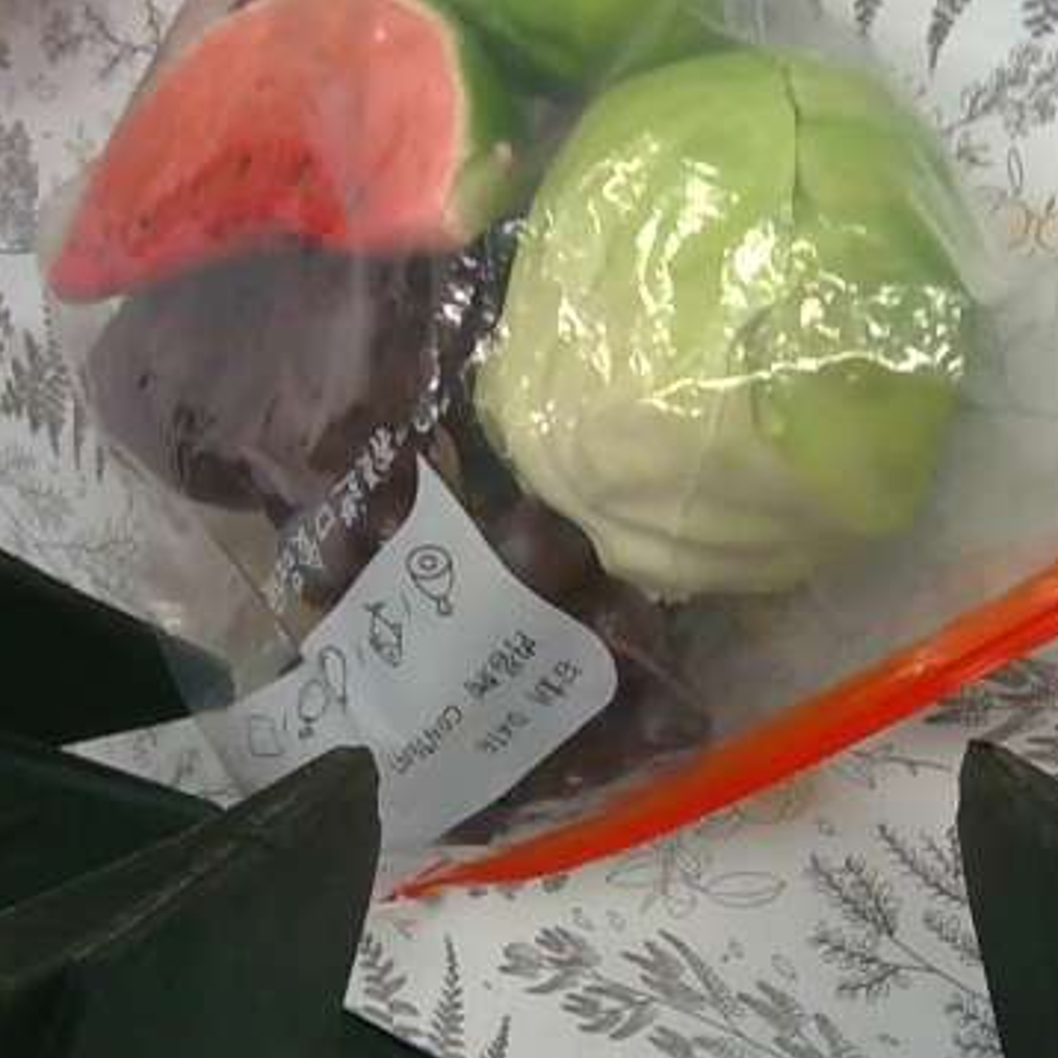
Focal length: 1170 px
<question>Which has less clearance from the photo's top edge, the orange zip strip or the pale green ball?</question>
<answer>The pale green ball</answer>
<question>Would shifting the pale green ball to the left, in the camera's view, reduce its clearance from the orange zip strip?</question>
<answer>No</answer>
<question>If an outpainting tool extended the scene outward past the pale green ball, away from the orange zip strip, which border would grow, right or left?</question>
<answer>Left</answer>
